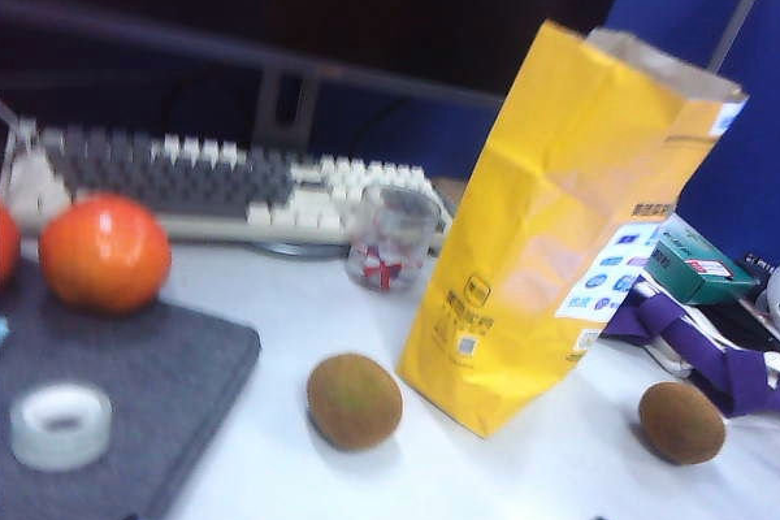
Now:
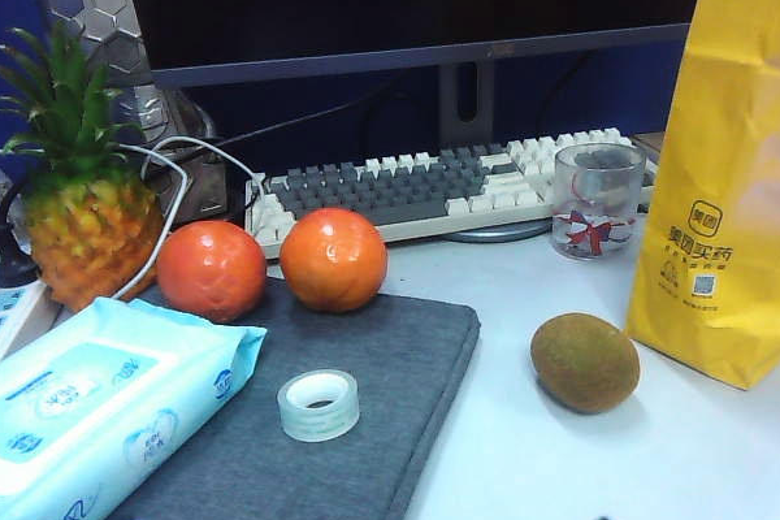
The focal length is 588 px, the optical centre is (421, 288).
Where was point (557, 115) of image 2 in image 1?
[371, 142]
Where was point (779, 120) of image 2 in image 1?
[546, 225]
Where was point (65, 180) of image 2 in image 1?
out of view
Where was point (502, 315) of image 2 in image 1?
[285, 338]
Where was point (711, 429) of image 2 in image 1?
[451, 473]
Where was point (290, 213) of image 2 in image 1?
[61, 183]
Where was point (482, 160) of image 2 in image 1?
[292, 172]
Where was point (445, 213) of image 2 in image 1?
[244, 220]
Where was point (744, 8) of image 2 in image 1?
[537, 125]
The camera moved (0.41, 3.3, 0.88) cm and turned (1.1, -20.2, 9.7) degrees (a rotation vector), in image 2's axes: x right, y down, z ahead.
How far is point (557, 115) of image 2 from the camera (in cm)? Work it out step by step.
Same point in image 1: (371, 142)
Lens distortion: small
Corrected for the turn = (371, 142) rotated by (-1.1, 20.2, -9.7) degrees = (557, 143)
Parallax in y = 143 - 115 = 28 px
Pixels from centre = 143 - 288 = -145 px
Depth = (focal length * move down - pixels from centre * move ahead) / parallax = (588 * 3.3 - (-145) * 0.88) / 28 = (1940.4 - (-127.6)) / 28 = 2068 / 28 = 73.9 cm
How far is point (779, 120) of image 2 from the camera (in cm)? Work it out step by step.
Same point in image 1: (546, 225)
Lens distortion: small
Corrected for the turn = (546, 225) rotated by (-1.1, 20.2, -9.7) degrees = (775, 185)
Parallax in y = 185 - 120 = 65 px
Pixels from centre = 185 - 288 = -103 px
Depth = (focal length * move down - pixels from centre * move ahead) / parallax = (588 * 3.3 - (-103) * 0.88) / 65 = (1940.4 - (-90.64)) / 65 = 2031.04 / 65 = 31.2 cm
